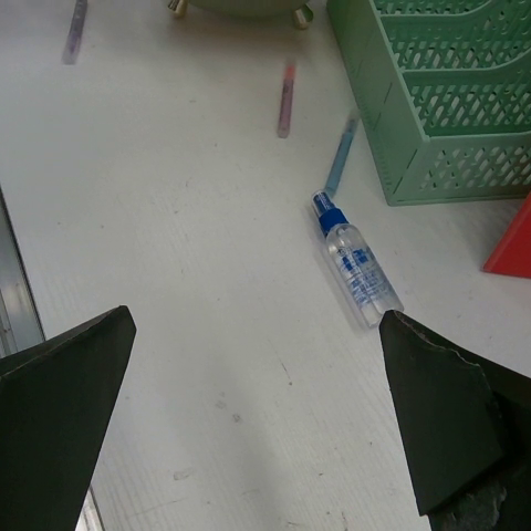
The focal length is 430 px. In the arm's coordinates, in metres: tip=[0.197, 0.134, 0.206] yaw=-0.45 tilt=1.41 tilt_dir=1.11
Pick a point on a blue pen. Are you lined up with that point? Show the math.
Blue pen: pixel (346, 138)
Spot straight below the gripper: (239, 424)
Gap right in the picture ≈ 0.097 m
Gap up in the picture ≈ 0.284 m
Picture right, in the arm's axes = (cos(yaw), sin(yaw)) = (cos(-0.45), sin(-0.45)) = (0.900, -0.435)
Picture up, in the arm's axes = (-sin(yaw), cos(yaw)) = (0.435, 0.900)
Move = gap right × picture right + gap up × picture up = 0.097 × (0.900, -0.435) + 0.284 × (0.435, 0.900) = (0.211, 0.213) m
New position = tip + move = (0.197, 0.134) + (0.211, 0.213) = (0.408, 0.347) m
Length of the move = √(0.211² + 0.213²) = 0.300 m
Lined up (within 0.02 m)? 0.300 ≥ 0.02, so no
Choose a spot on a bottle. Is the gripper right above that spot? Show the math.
Bottle: pixel (361, 277)
Spot straight below the gripper: (239, 424)
Gap right in the picture ≈ 0.094 m
Gap up in the picture ≈ 0.114 m
Picture right, in the arm's axes = (cos(yaw), sin(yaw)) = (cos(-0.45), sin(-0.45)) = (0.900, -0.435)
Picture up, in the arm's axes = (-sin(yaw), cos(yaw)) = (0.435, 0.900)
Move = gap right × picture right + gap up × picture up = 0.094 × (0.900, -0.435) + 0.114 × (0.435, 0.900) = (0.134, 0.062) m
New position = tip + move = (0.197, 0.134) + (0.134, 0.062) = (0.331, 0.196) m
Length of the move = √(0.134² + 0.062²) = 0.148 m
Lined up (within 0.02 m)? 0.148 ≥ 0.02, so no
